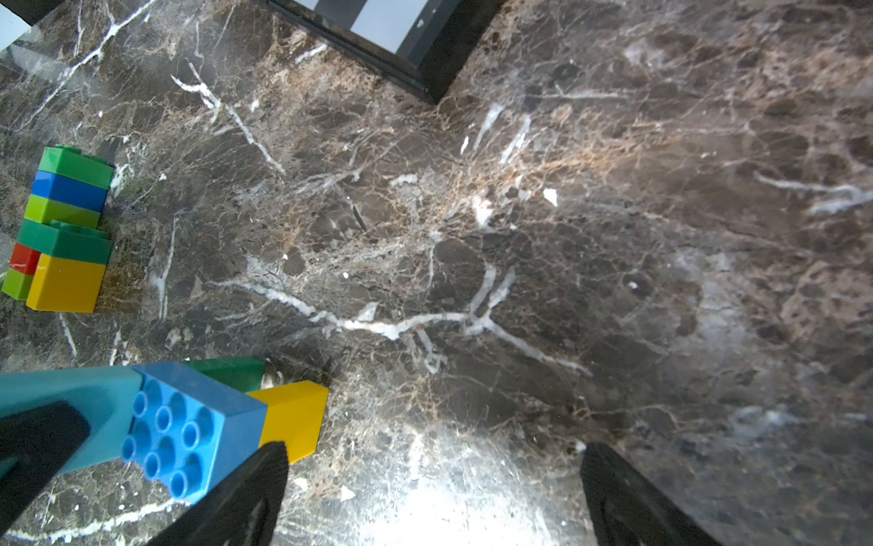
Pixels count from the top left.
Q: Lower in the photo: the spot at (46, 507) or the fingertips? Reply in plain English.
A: In the photo, the spot at (46, 507) appears lower than the fingertips.
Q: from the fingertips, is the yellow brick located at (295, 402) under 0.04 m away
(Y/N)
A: N
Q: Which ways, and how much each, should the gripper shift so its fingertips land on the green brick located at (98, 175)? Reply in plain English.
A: The green brick located at (98, 175) is 0.289 m to the left, 0.045 m up and 0.208 m forward.
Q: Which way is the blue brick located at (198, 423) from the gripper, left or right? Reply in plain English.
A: Left, judging by the image.
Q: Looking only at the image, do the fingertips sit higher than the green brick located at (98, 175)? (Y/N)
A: N.
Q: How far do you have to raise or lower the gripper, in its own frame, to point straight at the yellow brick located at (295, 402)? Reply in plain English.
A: For the arm to point straight at the yellow brick located at (295, 402), its up/down shift in the gripper's frame is 0.024 m down.
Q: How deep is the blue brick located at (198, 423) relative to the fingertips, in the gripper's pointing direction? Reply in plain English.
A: 0.014 m from the fingertips.
